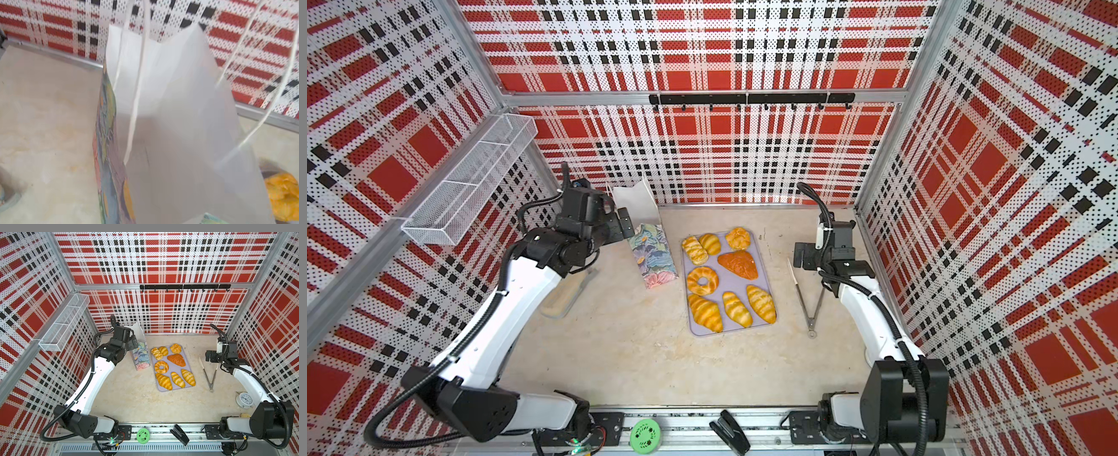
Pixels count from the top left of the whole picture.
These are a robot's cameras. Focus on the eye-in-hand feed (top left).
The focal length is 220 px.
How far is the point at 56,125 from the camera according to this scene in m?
0.442

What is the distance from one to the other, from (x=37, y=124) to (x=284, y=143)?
22.01 inches

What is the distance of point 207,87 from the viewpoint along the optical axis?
0.240 m

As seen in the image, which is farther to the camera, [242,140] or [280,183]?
[280,183]

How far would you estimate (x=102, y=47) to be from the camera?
55.7 cm

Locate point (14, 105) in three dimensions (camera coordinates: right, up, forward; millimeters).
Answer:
(-288, 13, 439)

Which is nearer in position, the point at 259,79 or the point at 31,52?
the point at 31,52

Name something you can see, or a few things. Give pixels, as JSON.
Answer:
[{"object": "bag", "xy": [168, 145]}]

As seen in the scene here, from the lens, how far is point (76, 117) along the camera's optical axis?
464 mm

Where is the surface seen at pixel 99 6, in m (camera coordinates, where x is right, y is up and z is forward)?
(-0.108, 0.202, 0.471)

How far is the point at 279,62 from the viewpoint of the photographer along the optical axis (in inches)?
21.29

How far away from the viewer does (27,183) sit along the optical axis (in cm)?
36.9

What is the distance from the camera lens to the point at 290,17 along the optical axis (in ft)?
1.508

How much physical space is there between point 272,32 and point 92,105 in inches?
14.95

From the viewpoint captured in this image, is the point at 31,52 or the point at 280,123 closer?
the point at 31,52

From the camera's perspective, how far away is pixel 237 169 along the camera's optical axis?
200 mm

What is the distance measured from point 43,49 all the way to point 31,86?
12.1 centimetres

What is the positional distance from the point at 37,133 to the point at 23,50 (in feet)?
0.714
